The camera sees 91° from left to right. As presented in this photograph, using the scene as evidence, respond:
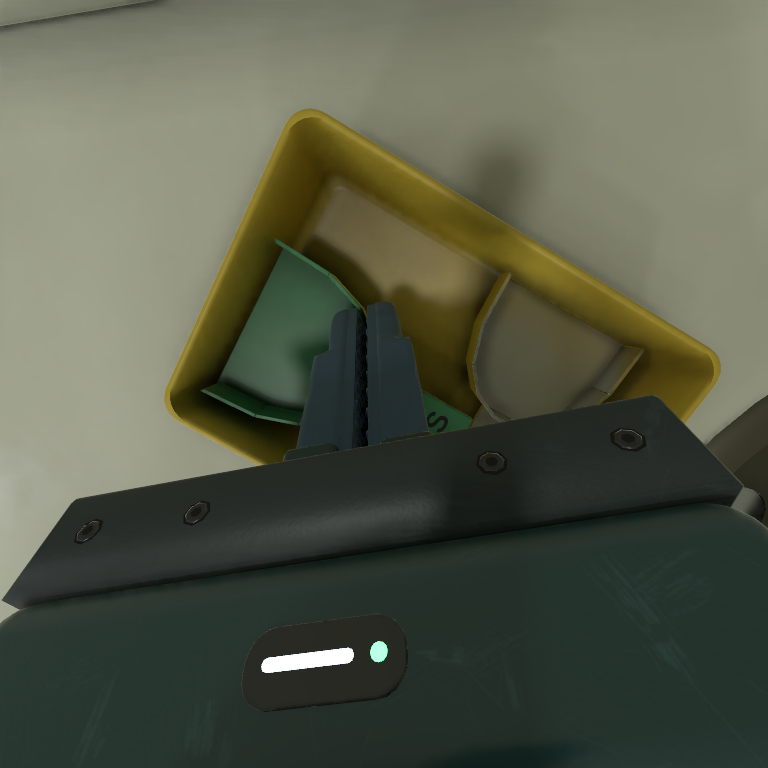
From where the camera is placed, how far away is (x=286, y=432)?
0.578ft

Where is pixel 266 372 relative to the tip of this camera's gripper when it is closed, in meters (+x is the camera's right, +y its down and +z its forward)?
(-0.046, 0.017, 0.016)

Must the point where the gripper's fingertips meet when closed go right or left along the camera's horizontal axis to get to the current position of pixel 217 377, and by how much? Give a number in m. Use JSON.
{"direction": "left", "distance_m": 0.072}

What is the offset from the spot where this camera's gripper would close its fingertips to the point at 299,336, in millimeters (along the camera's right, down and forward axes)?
(-31, 2, 13)

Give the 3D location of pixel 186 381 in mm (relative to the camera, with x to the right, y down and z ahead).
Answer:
(-78, -1, 148)

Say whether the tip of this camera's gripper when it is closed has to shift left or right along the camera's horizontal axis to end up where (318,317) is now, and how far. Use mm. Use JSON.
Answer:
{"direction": "left", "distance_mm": 22}

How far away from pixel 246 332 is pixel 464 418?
4.07 inches

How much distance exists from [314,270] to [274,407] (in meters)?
0.062

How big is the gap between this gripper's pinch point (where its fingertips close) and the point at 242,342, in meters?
0.057

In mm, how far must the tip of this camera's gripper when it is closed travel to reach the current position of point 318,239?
58

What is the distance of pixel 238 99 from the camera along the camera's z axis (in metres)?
0.170

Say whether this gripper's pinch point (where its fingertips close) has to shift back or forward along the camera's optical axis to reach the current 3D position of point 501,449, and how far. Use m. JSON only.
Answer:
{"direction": "back", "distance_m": 0.090}

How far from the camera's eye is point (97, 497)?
0.073 m

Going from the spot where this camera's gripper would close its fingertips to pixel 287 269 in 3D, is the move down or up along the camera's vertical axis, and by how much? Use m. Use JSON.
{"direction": "up", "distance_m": 0.026}

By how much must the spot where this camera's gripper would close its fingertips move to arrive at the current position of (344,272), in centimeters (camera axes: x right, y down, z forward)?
(-1.3, -3.1, 2.8)

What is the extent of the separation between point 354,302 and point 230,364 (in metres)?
0.064

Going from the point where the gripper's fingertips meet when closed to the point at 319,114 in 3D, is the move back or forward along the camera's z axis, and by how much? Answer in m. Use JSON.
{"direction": "back", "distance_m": 0.031}

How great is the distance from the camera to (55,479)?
0.699 feet

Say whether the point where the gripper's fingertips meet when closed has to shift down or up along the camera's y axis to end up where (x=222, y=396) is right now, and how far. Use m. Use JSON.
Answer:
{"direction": "down", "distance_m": 0.028}

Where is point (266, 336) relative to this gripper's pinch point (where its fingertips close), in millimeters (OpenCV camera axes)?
(-45, 2, 13)
